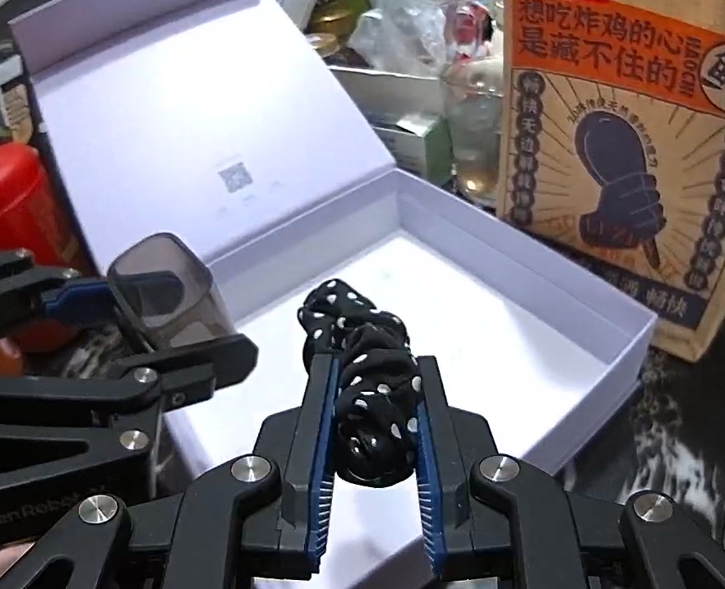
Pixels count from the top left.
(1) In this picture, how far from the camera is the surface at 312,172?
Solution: approx. 34.8 cm
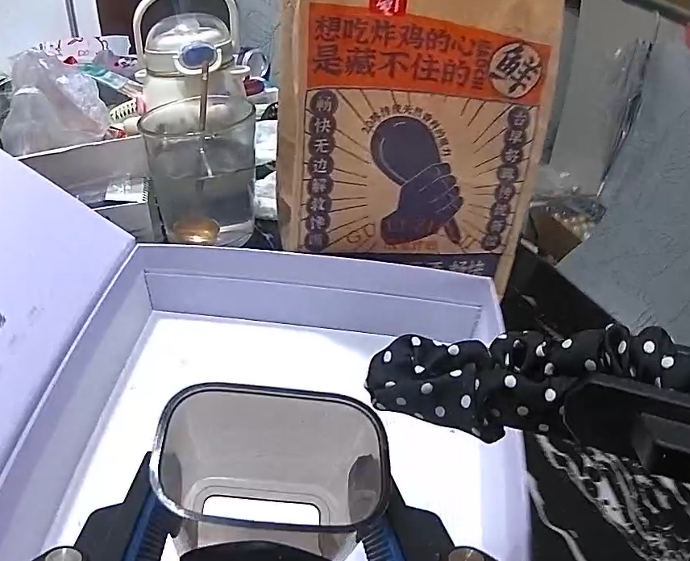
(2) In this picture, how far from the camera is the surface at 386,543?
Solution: approx. 7.7 cm
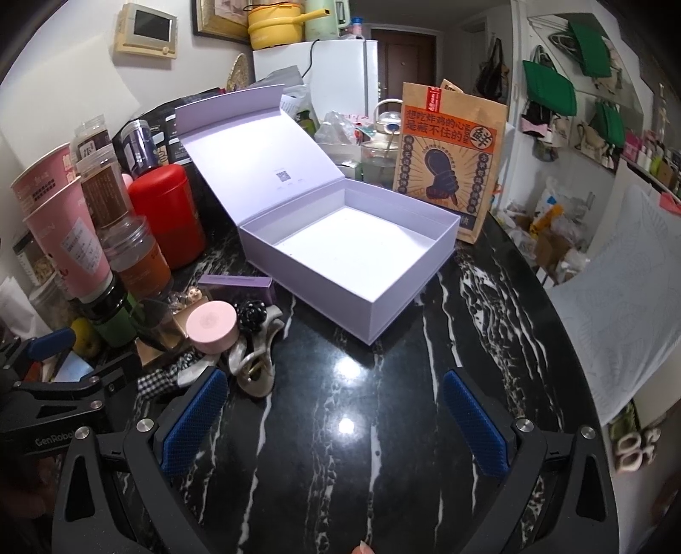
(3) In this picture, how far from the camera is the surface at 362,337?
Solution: approx. 25.8 cm
